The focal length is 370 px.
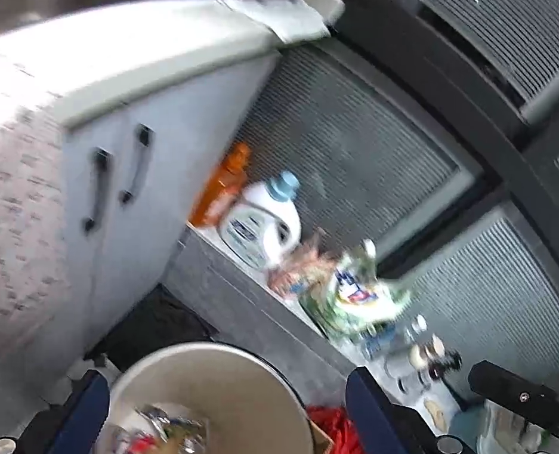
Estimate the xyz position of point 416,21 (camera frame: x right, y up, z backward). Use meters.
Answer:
(0.251, 0.365, -0.545)

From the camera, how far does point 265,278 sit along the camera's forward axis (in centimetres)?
89.8

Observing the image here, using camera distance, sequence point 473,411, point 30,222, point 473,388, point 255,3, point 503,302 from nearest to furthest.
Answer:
point 473,388
point 30,222
point 255,3
point 503,302
point 473,411

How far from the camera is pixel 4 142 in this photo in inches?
6.47

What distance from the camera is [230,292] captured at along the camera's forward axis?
37.78 inches

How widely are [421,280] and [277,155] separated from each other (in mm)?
449

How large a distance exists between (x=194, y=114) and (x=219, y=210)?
0.43 m

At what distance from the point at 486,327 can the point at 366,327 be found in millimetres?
330

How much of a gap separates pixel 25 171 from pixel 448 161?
0.69m

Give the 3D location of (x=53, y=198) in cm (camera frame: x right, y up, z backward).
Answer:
(-17.5, 2.8, -25.0)

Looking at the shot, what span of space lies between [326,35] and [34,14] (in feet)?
1.63

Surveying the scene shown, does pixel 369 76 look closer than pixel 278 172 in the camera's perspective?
Yes

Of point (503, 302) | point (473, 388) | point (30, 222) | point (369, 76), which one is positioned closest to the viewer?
point (473, 388)

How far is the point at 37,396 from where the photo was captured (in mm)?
667

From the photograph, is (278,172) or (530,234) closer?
(530,234)

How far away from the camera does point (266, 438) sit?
418 millimetres

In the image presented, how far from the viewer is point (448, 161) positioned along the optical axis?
2.198ft

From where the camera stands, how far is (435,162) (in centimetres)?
68.3

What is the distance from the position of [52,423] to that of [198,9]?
0.42m

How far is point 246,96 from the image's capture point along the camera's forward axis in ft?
1.86

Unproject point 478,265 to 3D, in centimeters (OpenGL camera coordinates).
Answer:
(45.8, -7.0, -74.8)

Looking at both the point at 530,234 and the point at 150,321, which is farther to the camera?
the point at 150,321

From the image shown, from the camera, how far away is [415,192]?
2.420 ft
